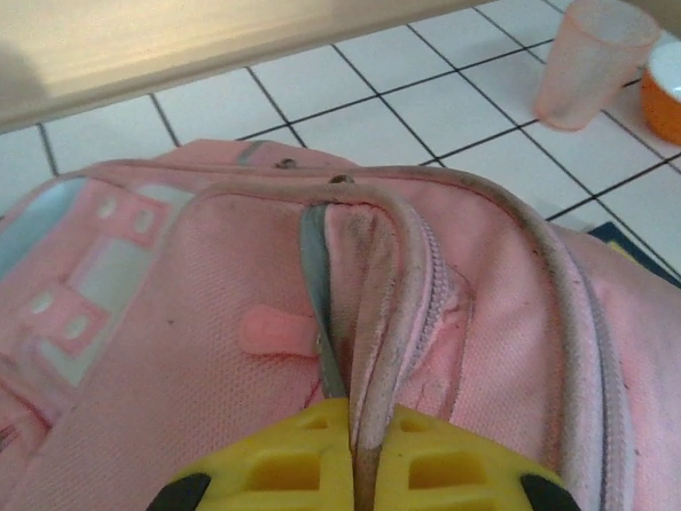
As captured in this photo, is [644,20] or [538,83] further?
[538,83]

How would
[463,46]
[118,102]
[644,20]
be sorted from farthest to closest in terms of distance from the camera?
[463,46] > [118,102] > [644,20]

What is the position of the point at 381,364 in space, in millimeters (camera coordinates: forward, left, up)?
(77, -7, -19)

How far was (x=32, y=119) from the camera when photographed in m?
0.415

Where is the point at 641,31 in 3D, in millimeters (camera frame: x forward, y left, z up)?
(374, -251, 187)

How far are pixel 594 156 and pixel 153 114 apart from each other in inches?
16.39

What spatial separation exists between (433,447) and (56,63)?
0.480 meters

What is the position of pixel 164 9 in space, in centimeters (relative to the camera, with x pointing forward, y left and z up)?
(42.4, 16.4, 22.9)

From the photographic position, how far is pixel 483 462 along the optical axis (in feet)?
0.219

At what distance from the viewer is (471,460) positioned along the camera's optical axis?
6.8 centimetres

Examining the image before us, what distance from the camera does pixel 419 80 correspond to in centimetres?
47.4

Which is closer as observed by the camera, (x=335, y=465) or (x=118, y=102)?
(x=335, y=465)

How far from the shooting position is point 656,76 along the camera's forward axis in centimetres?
43.1

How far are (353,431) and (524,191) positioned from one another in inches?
14.39

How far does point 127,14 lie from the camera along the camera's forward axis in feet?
1.353

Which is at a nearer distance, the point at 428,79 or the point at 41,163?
the point at 41,163

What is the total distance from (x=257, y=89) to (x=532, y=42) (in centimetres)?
32.6

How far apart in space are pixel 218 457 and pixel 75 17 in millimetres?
455

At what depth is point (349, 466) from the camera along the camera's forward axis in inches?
2.58

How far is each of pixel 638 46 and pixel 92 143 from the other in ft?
1.531

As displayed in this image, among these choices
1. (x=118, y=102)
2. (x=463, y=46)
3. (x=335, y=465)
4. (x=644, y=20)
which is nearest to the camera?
(x=335, y=465)

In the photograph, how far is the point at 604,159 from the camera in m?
0.422

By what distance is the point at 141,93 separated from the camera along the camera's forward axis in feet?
1.458
